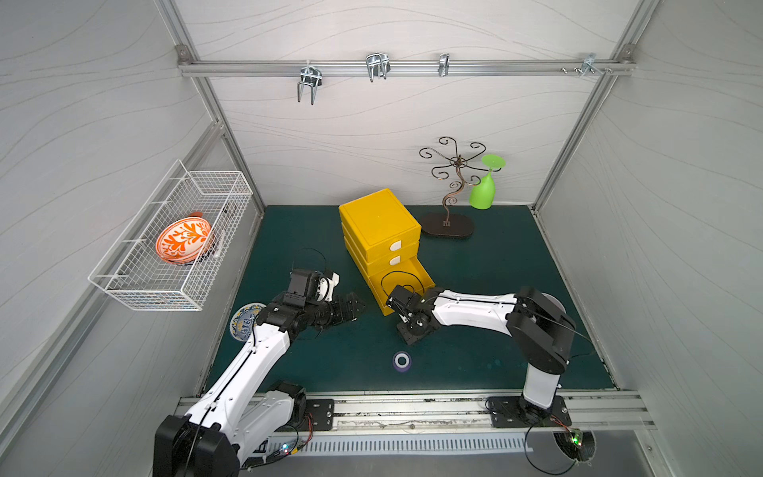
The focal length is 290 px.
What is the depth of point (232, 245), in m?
0.714
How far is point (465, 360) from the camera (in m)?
0.842
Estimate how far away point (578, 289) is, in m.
1.034
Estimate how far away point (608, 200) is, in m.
0.882
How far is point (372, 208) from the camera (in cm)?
93.4
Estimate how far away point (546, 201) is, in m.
1.218
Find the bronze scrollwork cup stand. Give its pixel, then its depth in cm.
(444, 225), 115.8 cm
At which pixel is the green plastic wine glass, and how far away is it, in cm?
(481, 195), 97.6 cm
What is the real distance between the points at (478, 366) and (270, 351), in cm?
59.2
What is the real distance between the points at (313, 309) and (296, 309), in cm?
8.0
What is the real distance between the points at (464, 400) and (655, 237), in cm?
63.9
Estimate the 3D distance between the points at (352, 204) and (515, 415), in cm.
74.3
